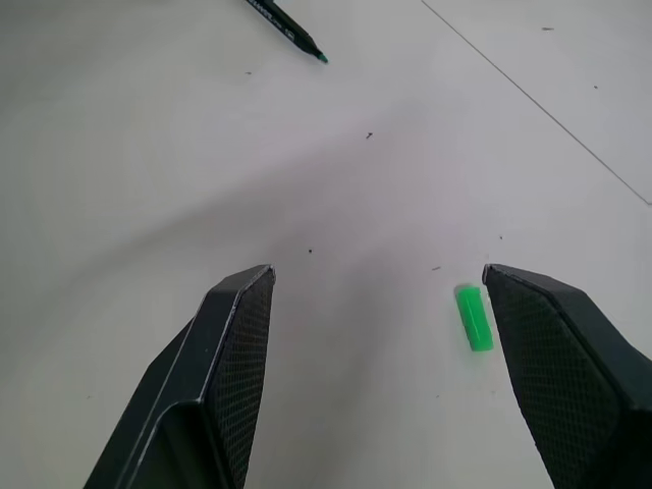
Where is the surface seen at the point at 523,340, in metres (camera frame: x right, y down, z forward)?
(0.042, 0.020, 0.083)

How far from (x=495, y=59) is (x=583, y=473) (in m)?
0.305

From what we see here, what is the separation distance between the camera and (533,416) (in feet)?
0.258

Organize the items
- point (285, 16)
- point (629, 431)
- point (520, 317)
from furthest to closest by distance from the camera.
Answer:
1. point (285, 16)
2. point (520, 317)
3. point (629, 431)

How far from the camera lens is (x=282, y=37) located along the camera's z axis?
0.272m

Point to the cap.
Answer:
[474, 319]

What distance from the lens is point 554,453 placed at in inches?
2.80

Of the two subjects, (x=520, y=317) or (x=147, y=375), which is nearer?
(x=147, y=375)

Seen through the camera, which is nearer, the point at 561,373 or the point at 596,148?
the point at 561,373

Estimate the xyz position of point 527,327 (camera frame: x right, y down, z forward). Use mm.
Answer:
(42, 17, 81)

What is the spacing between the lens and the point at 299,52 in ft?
0.879

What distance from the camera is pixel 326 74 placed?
0.262 meters

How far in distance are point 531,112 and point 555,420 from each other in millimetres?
270

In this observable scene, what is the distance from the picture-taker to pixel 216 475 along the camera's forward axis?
2.48 inches

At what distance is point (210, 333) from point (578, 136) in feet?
1.012

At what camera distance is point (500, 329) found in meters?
0.096

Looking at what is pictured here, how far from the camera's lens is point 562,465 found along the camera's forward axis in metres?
0.069

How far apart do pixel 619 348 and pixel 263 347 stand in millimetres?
65
